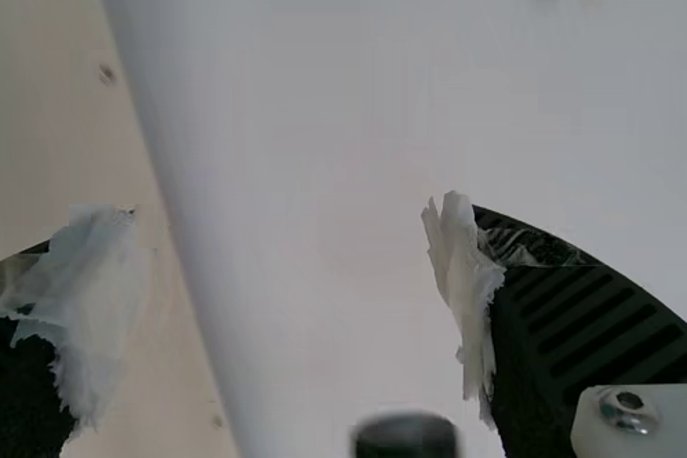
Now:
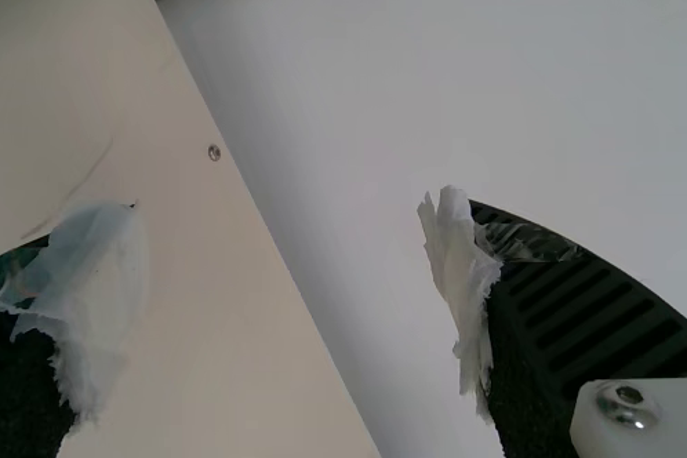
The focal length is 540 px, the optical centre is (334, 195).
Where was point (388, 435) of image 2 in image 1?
[234, 391]
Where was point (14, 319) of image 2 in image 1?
on the gripper
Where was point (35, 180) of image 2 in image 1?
out of view
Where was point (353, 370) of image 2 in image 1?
[212, 324]
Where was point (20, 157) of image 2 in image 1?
out of view
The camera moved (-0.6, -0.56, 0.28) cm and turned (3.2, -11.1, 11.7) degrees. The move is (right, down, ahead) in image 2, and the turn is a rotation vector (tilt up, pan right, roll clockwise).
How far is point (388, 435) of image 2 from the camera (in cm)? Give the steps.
Same point in image 1: (234, 391)
Lens distortion: small
Corrected for the turn = (234, 391) rotated by (-3.2, 11.1, -11.7) degrees = (383, 429)
Shift in y = 429 - 435 = -6 px, too small to triangulate
Depth ≈ 65.0 cm
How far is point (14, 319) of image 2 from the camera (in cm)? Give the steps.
Same point in image 1: it moves with the camera, so can't triangulate
Depth ≈ 8.4 cm
